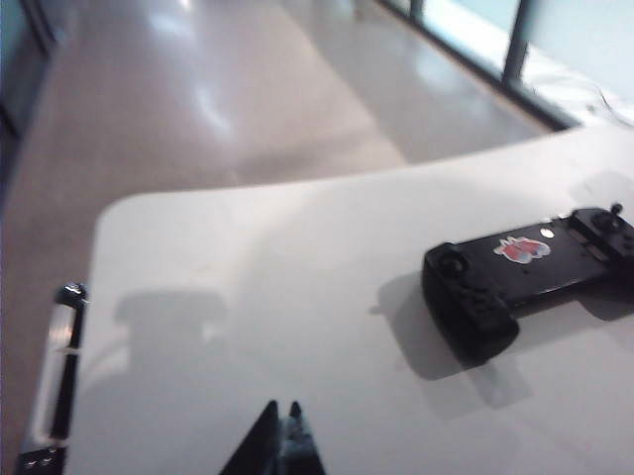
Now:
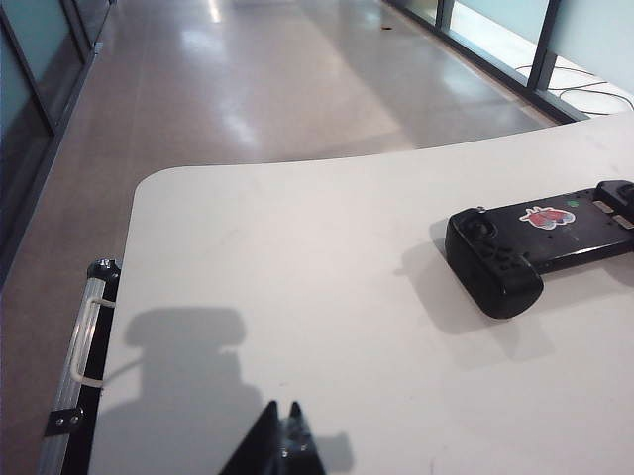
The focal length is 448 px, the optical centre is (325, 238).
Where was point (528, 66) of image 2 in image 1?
[502, 56]
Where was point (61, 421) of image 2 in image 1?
[29, 464]
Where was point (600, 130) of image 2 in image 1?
[574, 144]
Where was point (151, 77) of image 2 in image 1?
[118, 70]
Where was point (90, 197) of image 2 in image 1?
[58, 201]
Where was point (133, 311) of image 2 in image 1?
[98, 366]
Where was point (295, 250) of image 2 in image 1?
[269, 289]
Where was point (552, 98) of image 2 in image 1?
[526, 88]
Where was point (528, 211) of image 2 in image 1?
[503, 242]
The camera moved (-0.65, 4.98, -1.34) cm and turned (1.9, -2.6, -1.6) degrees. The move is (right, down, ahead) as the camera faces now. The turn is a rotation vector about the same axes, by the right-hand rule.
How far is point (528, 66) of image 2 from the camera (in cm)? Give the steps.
Same point in image 1: (502, 56)
Lens distortion: small
Without the rotation = (502, 56) rotated by (-1.9, 2.6, 1.6) degrees = (528, 75)
Shift in y = 75 - 66 = 9 px, too small to triangulate
Depth ~ 239.2 cm
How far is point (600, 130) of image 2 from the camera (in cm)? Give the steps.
Same point in image 1: (574, 144)
Lens distortion: small
Without the rotation = (574, 144) rotated by (-1.9, 2.6, 1.6) degrees = (602, 164)
Shift in y = 164 - 130 = 34 px
Pixels from centre = 164 - 238 = -74 px
Depth = (focal length * move down - pixels from centre * move ahead) / shift = (448 * 4.98 - (-74) * (-1.34)) / 34 = (2231.04 - 99.16) / 34 = 2131.88 / 34 = 62.7 cm
